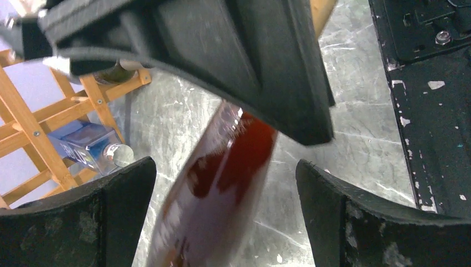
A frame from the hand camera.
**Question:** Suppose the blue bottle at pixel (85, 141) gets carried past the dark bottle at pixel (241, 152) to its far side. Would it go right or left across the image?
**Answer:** right

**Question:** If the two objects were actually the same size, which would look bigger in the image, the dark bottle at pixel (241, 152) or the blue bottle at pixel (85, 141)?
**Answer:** the dark bottle

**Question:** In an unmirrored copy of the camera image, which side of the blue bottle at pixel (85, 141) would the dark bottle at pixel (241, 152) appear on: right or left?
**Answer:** right

